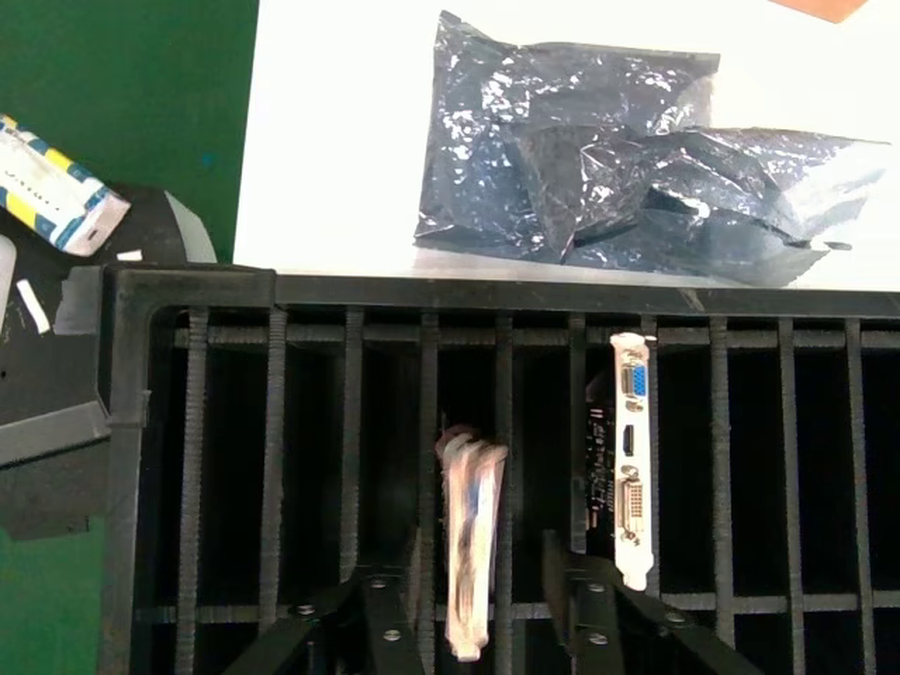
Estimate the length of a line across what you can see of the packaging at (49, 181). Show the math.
True size ≈ 10.6 cm
Edge pixels: (21, 220), (67, 159)
Size in the image = √((67 − 21)² + (220 − 159)²) = 76 px
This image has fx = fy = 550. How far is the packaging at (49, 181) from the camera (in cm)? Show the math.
Distance = focal length × true size / size in the image = 550 × 10.6 / 76 = 76.7 cm
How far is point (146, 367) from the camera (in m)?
0.262
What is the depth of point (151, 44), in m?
1.104
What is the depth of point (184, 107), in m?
1.101
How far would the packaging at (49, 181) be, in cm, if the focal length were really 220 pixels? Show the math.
Distance = focal length × true size / size in the image = 220 × 10.6 / 76 = 30.7 cm
